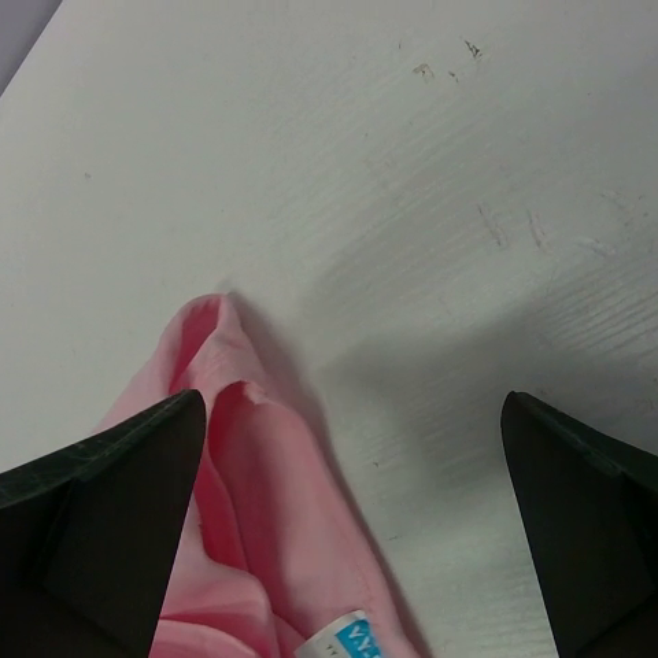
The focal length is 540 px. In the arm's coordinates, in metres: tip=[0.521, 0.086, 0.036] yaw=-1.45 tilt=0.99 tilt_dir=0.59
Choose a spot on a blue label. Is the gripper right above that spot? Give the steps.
Blue label: at (363, 638)
Where the gripper would land: (389, 385)
Gap right in the picture ≈ -0.004 m
Gap up in the picture ≈ -0.079 m
Picture right, in the arm's axes = (cos(yaw), sin(yaw)) = (cos(-1.45), sin(-1.45)) = (0.121, -0.993)
Picture up, in the arm's axes = (-sin(yaw), cos(yaw)) = (0.993, 0.121)
Move = gap right × picture right + gap up × picture up = -0.004 × (0.121, -0.993) + (-0.079) × (0.993, 0.121) = (-0.079, -0.006) m
Goal = tip + move = (0.521, 0.086) + (-0.079, -0.006) = (0.442, 0.080) m
Distance to move = √((-0.079)² + (-0.006)²) = 0.079 m
Lined up (within 0.02 m)? 0.079 ≥ 0.02, so no
